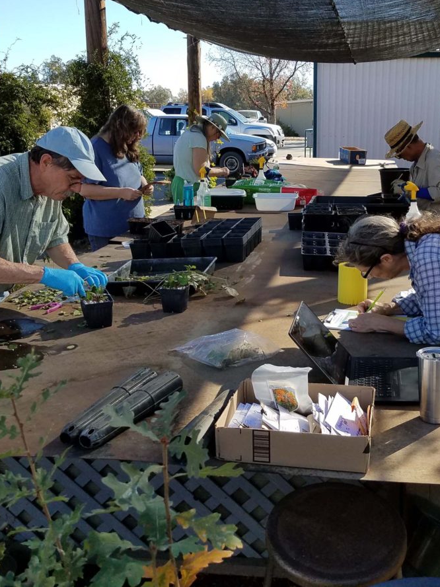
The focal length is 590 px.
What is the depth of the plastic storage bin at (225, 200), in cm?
605.9
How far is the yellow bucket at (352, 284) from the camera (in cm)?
313.3
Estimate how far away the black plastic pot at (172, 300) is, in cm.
300.4
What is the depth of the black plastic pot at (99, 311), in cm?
275.4
